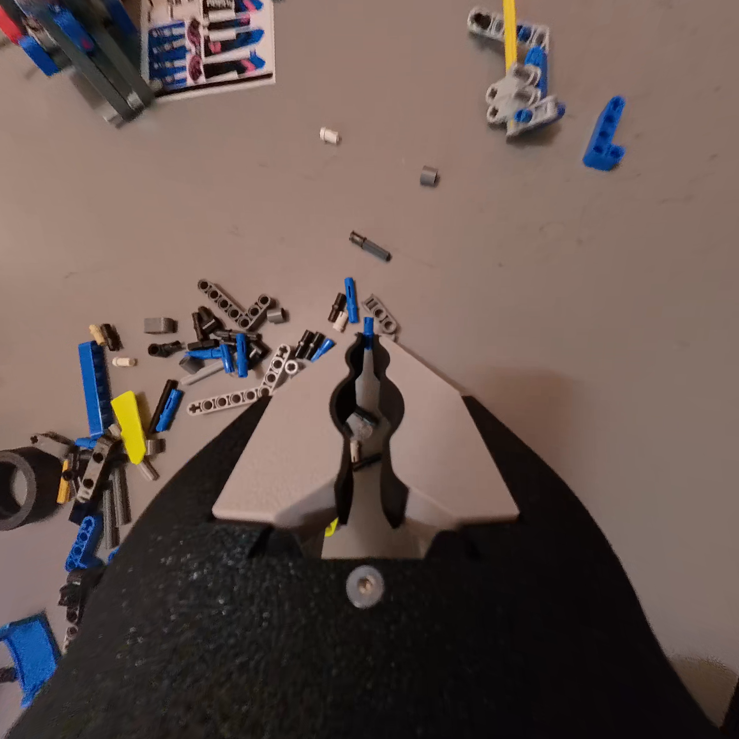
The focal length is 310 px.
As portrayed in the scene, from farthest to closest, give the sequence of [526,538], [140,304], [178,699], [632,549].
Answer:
[140,304] → [632,549] → [526,538] → [178,699]

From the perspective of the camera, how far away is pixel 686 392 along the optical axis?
0.15 meters

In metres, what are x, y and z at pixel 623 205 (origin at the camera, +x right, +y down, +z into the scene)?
(0.128, -0.083, 0.159)

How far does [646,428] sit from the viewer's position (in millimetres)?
151

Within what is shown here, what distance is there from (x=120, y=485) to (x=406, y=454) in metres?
0.18

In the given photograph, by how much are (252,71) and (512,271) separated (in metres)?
0.19

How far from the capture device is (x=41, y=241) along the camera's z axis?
0.630ft

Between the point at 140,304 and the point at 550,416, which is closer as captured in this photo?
the point at 550,416

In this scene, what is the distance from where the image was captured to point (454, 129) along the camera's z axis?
171 mm

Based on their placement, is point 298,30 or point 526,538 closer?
point 526,538

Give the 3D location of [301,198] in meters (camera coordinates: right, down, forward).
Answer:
(-0.038, -0.096, 0.178)

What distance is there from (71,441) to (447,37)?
1.021 feet

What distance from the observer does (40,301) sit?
7.46 inches

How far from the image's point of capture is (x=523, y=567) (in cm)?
5.6

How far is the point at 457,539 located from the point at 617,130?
0.707 feet

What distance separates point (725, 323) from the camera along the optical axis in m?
0.15

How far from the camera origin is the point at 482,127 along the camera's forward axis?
17.0 centimetres
